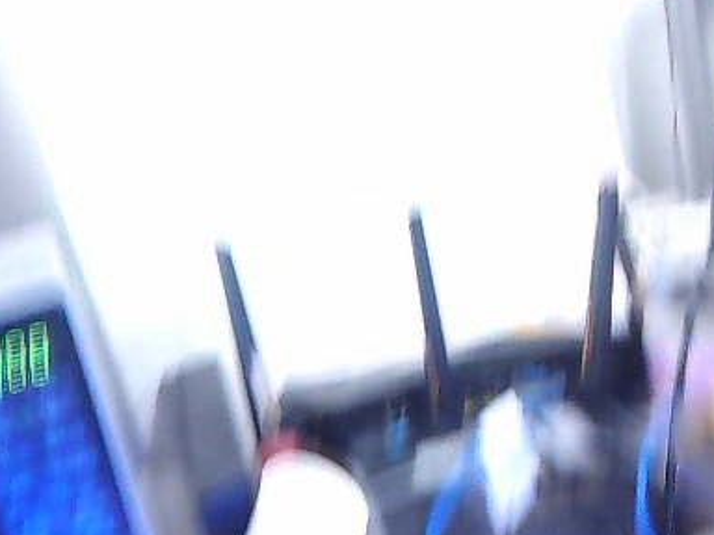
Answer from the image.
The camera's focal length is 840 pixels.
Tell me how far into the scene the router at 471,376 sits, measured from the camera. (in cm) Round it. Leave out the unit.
68
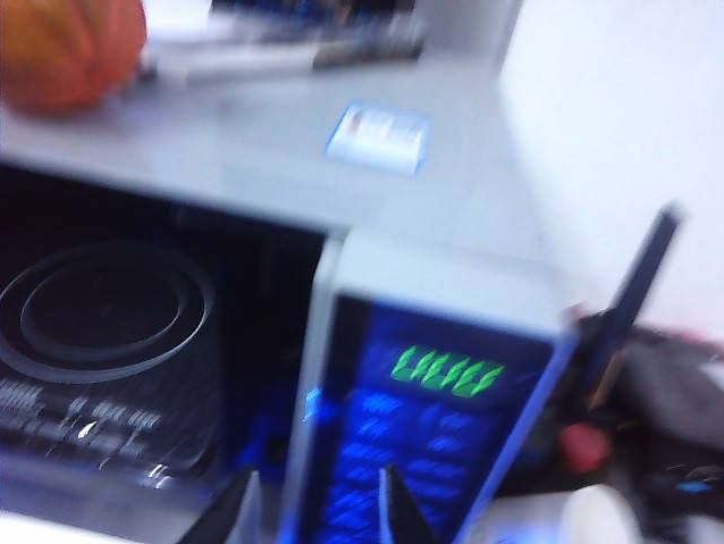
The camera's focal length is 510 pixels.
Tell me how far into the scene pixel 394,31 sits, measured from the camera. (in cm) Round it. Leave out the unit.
37
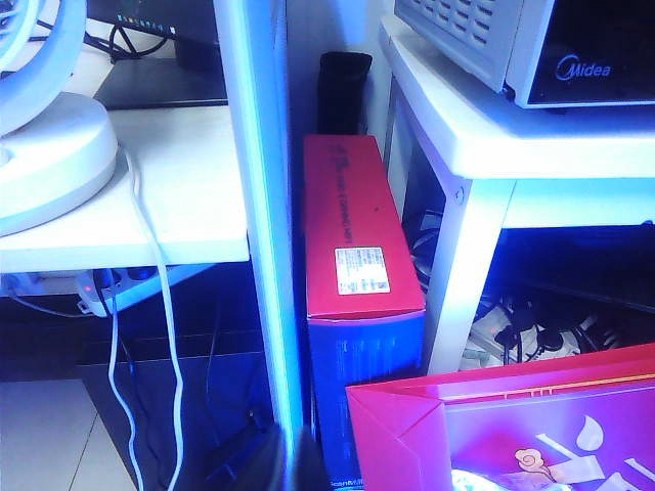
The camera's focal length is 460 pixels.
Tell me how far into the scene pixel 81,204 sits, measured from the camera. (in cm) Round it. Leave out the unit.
36
